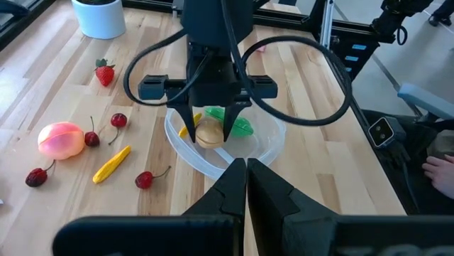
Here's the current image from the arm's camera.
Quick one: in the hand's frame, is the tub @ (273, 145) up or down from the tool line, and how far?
down: 4.2 inches
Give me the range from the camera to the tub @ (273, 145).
15.8 inches
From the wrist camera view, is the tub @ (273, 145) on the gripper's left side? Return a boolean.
false
